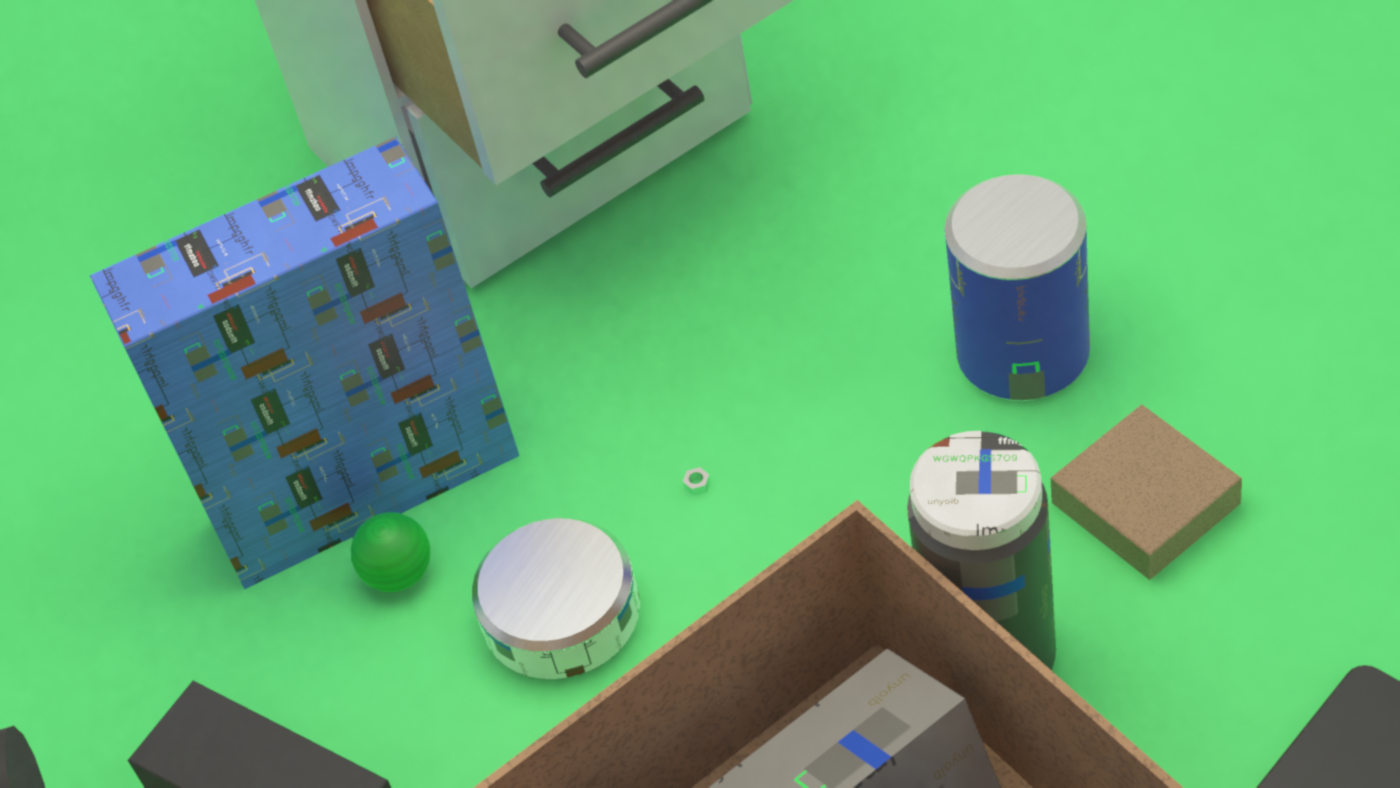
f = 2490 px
Prompt: How far away from the viewer does the surface at (976, 554) sit? I need it in m. Use a full sentence.
Response: The depth of the surface at (976, 554) is 1.15 m.

Prompt: Length of the straight line joining the jar located at (988, 531) and the box located at (1146, 491)? I need it in m. Use a full sentence.
Response: The straight-line distance between the jar located at (988, 531) and the box located at (1146, 491) is 0.18 m.

Prompt: What's the range from the camera to the nut located at (695, 476)? I need it in m. Use a full sentence.
Response: The distance between the lens and the nut located at (695, 476) is 1.37 m.

Prompt: Which sits closer to the camera, the surface at (69, 595) or the jar located at (988, 531), in this frame? Use a full sentence.
Response: Comparing how far the surface at (69, 595) and the jar located at (988, 531) are from the camera, the nearer is the jar located at (988, 531).

Prompt: Is the can located at (556, 598) at less than 1.6 m from the camera?
Response: Yes.

Prompt: Give me the range from the camera to the box located at (1146, 491). I need it in m. Use a full sentence.
Response: The camera's distance to the box located at (1146, 491) comes out to 1.29 m.

Prompt: Can you tell how far the surface at (348, 763) is from the camera? I need it in m. Use a full sentence.
Response: The range from the camera to the surface at (348, 763) is 1.23 m.

